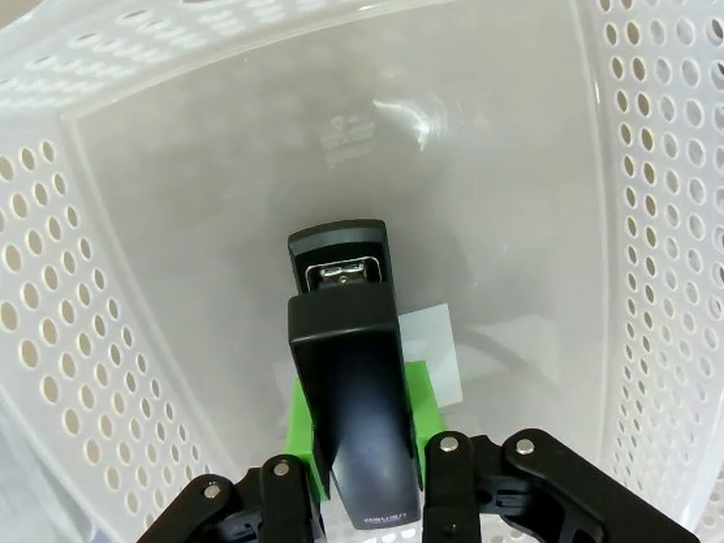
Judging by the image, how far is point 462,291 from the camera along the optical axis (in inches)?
6.82

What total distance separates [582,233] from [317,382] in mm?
122

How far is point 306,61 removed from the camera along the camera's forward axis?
0.136 m

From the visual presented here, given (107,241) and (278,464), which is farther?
(107,241)

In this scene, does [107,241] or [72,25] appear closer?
[72,25]

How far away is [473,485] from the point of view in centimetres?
9.0

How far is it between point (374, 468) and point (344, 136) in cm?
10.2

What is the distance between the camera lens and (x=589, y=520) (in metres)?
0.077

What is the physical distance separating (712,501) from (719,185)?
13.0cm

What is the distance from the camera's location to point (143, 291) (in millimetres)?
152

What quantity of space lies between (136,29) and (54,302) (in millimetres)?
77

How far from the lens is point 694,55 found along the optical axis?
106mm

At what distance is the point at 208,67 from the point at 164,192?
0.043m

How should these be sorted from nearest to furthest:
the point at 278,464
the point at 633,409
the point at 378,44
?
the point at 278,464, the point at 378,44, the point at 633,409

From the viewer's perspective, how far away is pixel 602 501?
79 millimetres

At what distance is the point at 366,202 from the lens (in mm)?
156

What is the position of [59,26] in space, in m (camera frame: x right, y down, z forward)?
(-0.061, -0.050, 0.072)

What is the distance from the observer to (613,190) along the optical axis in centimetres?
16.3

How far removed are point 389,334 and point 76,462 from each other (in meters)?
0.094

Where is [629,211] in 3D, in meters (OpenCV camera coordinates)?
(0.101, -0.022, 0.158)

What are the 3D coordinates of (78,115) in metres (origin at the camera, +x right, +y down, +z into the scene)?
(-0.090, -0.050, 0.126)

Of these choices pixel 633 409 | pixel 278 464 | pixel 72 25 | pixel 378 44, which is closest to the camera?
pixel 72 25
